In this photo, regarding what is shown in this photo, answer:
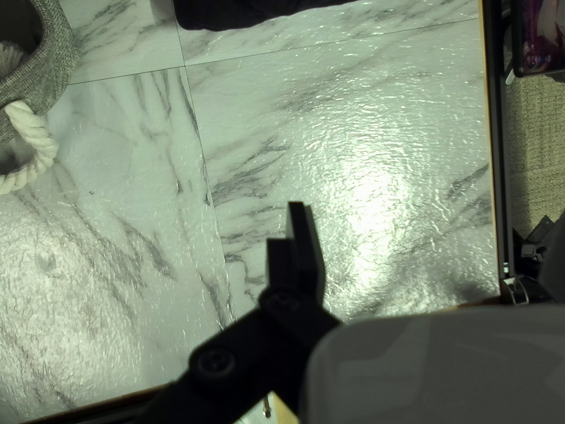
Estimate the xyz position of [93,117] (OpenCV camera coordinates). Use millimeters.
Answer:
(-174, -87, 378)

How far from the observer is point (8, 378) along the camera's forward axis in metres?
0.389

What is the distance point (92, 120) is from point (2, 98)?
0.382 feet

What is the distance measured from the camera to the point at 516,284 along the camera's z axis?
1.671 ft

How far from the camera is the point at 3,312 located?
380mm

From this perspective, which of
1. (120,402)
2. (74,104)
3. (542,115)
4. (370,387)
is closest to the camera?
(370,387)

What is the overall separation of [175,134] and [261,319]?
1.081ft

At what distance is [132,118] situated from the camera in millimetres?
387

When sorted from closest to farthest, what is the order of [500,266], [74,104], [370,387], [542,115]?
[370,387], [74,104], [500,266], [542,115]

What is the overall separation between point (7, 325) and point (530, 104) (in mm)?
1645

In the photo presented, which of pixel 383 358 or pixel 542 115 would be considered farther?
pixel 542 115

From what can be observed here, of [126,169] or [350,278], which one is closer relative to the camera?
[126,169]

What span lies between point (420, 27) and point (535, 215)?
4.602 ft

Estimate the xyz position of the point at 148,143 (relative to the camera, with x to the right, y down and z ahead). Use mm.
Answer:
(-127, -65, 394)

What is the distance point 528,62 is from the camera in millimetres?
468

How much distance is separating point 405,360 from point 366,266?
41.1 cm

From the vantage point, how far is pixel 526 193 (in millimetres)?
1575

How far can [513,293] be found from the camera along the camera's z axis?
508 mm

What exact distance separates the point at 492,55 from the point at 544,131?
1276mm

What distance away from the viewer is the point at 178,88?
1.292 ft

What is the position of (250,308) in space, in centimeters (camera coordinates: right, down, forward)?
(-3.5, 10.3, 44.5)

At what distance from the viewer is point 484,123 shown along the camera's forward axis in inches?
19.00
